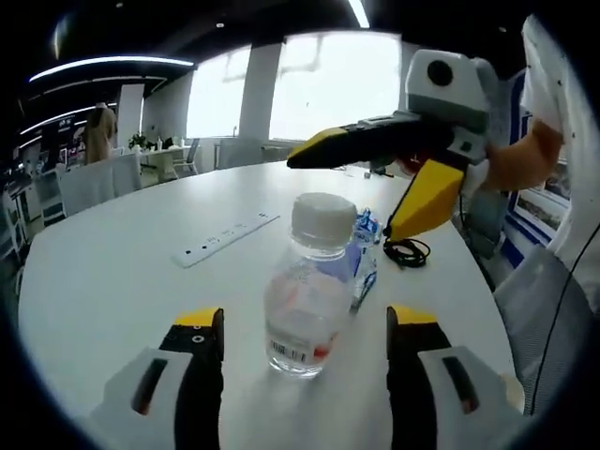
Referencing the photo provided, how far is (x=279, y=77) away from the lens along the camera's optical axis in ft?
7.725

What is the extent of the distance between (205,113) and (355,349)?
4.260 meters

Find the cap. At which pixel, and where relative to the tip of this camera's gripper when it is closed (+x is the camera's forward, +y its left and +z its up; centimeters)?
[323,216], offset (-3.8, -1.1, 5.3)

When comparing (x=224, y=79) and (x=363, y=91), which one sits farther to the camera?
(x=224, y=79)

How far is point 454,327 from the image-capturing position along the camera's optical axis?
20.8 cm

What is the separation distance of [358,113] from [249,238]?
2.384m

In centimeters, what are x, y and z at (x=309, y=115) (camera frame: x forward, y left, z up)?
(241.7, -6.1, 146.6)

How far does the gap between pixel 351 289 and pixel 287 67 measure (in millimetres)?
3196

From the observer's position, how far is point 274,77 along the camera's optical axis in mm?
2352

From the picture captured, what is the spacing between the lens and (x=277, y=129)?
266.4cm

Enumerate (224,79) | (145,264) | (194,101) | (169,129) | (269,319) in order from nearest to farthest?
(269,319) → (145,264) → (224,79) → (194,101) → (169,129)

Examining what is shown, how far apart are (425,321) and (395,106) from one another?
8.448 ft

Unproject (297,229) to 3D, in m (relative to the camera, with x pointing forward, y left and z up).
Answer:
(0.092, 0.004, -0.003)

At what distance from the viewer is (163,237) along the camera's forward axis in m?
0.341

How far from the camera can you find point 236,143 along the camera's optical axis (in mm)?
2057

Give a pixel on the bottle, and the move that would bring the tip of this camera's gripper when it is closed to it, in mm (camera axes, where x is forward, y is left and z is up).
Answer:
(307,286), offset (-28, -3, 18)

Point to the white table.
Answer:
(112,281)

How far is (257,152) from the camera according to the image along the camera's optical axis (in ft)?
7.132

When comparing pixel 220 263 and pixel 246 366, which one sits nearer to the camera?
pixel 246 366

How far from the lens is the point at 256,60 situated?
233.9 cm
